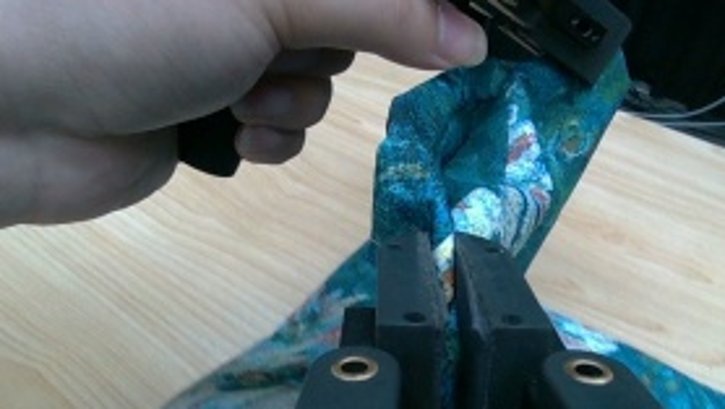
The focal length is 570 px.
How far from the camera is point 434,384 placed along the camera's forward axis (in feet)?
0.245

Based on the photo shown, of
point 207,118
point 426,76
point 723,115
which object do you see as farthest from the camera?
point 723,115

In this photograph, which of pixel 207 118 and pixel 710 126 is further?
pixel 710 126

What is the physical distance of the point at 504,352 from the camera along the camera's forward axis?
0.236 feet

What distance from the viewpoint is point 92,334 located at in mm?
264

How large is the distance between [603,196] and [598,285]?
93mm

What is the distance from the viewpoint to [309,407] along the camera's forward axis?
0.200ft

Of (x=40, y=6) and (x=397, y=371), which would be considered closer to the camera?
(x=397, y=371)

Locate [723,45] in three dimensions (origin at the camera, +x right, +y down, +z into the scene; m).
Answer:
(1.115, -0.491, 1.722)

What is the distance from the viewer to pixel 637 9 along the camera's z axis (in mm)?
1861

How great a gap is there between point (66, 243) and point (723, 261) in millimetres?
380

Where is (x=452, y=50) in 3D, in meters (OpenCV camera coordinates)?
(0.024, -0.041, 0.154)

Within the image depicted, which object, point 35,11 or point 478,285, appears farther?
point 35,11

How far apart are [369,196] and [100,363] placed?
182 mm

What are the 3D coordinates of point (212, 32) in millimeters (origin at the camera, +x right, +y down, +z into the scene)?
(-31, -35, 120)

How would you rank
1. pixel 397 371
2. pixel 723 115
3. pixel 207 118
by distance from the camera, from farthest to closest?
pixel 723 115
pixel 207 118
pixel 397 371

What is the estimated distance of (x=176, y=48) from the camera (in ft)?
0.388

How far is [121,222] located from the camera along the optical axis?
0.331 m

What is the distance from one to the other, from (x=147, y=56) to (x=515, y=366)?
9.2cm

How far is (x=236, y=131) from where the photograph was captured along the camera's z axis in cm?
17.1

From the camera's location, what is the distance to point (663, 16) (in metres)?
1.815

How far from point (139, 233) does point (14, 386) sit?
4.19 inches
